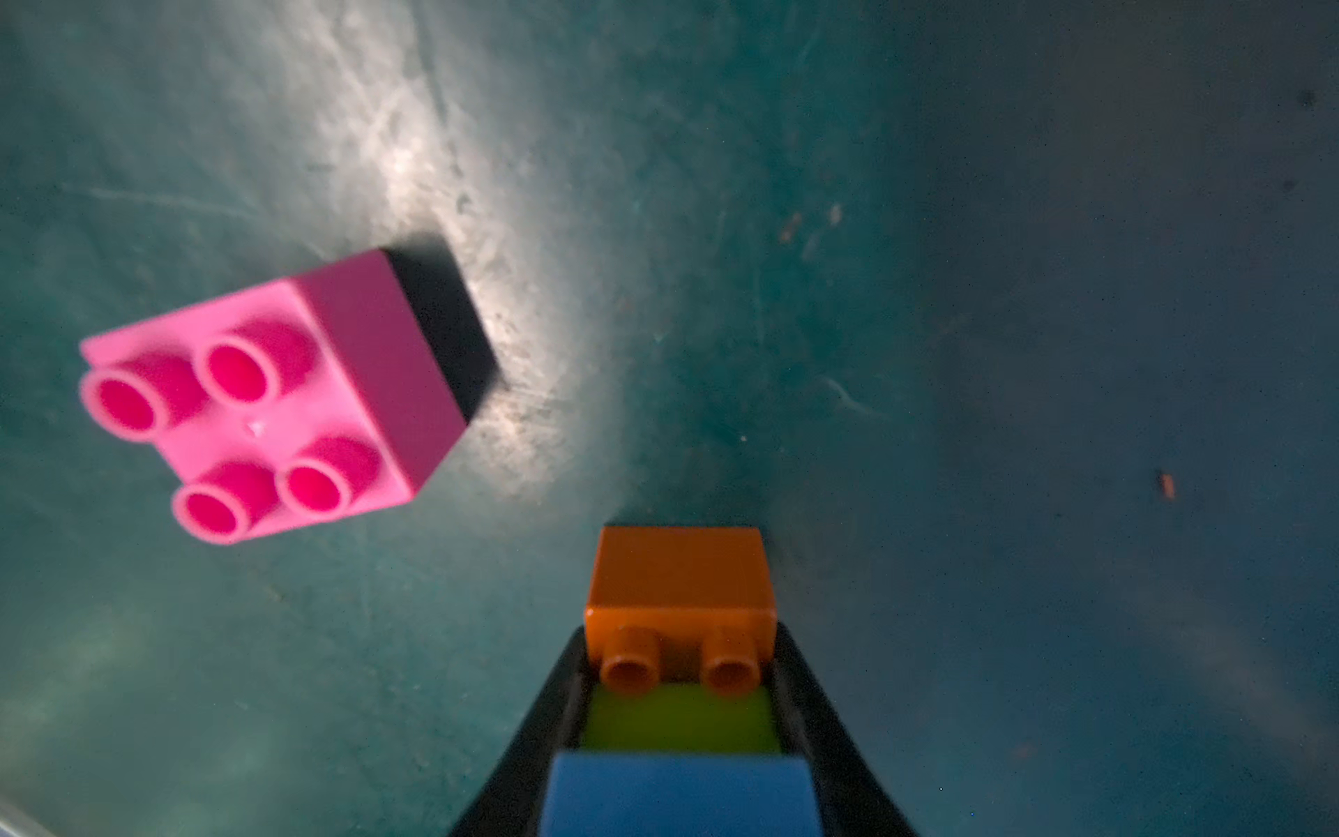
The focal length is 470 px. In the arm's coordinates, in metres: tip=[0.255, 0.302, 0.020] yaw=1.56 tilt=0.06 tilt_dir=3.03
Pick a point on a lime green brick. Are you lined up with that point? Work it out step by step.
Lime green brick: at (680, 721)
Going straight down, the gripper lands at: (688, 629)
Offset right in the picture ≈ -0.002 m
Offset up in the picture ≈ 0.015 m, ignoring height (the point only appears below the landing spot because of the viewpoint)
Picture right, in the arm's axes = (cos(yaw), sin(yaw)) = (cos(1.56), sin(1.56)) = (0.011, 1.000)
Picture up, in the arm's axes = (-sin(yaw), cos(yaw)) = (-1.000, 0.011)
Move = offset right × picture right + offset up × picture up = -0.002 × (0.011, 1.000) + 0.015 × (-1.000, 0.011) = (-0.015, -0.002) m
Goal = tip + move = (0.255, 0.302) + (-0.015, -0.002) = (0.240, 0.300) m
Distance to move = √((-0.015)² + (-0.002)²) = 0.015 m
Lined up (within 0.02 m)? 0.015 < 0.02, so yes
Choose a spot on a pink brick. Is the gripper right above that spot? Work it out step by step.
Pink brick: at (289, 391)
Going straight down, the gripper lands at: (688, 629)
Offset right in the picture ≈ -0.053 m
Offset up in the picture ≈ 0.061 m
Picture right, in the arm's axes = (cos(yaw), sin(yaw)) = (cos(1.56), sin(1.56)) = (0.011, 1.000)
Picture up, in the arm's axes = (-sin(yaw), cos(yaw)) = (-1.000, 0.011)
Move = offset right × picture right + offset up × picture up = -0.053 × (0.011, 1.000) + 0.061 × (-1.000, 0.011) = (-0.062, -0.052) m
Goal = tip + move = (0.255, 0.302) + (-0.062, -0.052) = (0.193, 0.250) m
Distance to move = √((-0.062)² + (-0.052)²) = 0.081 m
Lined up (within 0.02 m)? 0.081 ≥ 0.02, so no
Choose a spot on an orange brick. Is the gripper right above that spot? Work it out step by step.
Orange brick: at (676, 580)
Going straight down, the gripper lands at: (688, 629)
Offset right in the picture ≈ -0.003 m
Offset up in the picture ≈ 0.027 m
Picture right, in the arm's axes = (cos(yaw), sin(yaw)) = (cos(1.56), sin(1.56)) = (0.011, 1.000)
Picture up, in the arm's axes = (-sin(yaw), cos(yaw)) = (-1.000, 0.011)
Move = offset right × picture right + offset up × picture up = -0.003 × (0.011, 1.000) + 0.027 × (-1.000, 0.011) = (-0.027, -0.003) m
Goal = tip + move = (0.255, 0.302) + (-0.027, -0.003) = (0.228, 0.299) m
Distance to move = √((-0.027)² + (-0.003)²) = 0.027 m
Lined up (within 0.02 m)? 0.027 ≥ 0.02, so no
